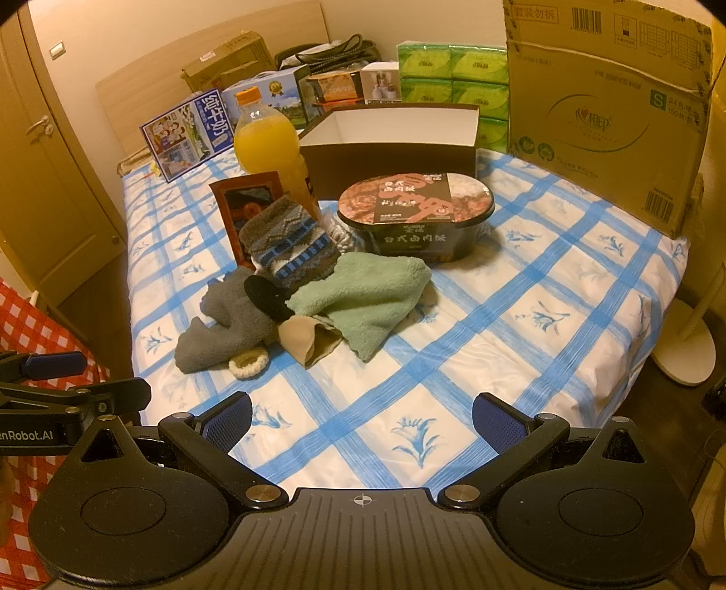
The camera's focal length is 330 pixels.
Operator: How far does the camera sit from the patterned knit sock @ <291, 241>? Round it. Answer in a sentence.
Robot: The camera is separated from the patterned knit sock @ <291, 241> by 17 inches.
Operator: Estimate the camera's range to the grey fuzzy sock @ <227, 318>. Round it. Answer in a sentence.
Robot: The depth of the grey fuzzy sock @ <227, 318> is 17 inches.
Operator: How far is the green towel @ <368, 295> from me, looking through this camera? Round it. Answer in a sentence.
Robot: In this image, the depth of the green towel @ <368, 295> is roughly 15 inches.
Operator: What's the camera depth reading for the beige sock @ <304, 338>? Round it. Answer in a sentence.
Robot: The camera is separated from the beige sock @ <304, 338> by 15 inches.
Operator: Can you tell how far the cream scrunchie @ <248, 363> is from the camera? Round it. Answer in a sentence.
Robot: The camera is separated from the cream scrunchie @ <248, 363> by 16 inches.
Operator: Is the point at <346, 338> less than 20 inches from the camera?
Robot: yes
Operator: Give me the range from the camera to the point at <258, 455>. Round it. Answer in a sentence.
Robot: The z-distance from the camera to the point at <258, 455> is 13 inches.
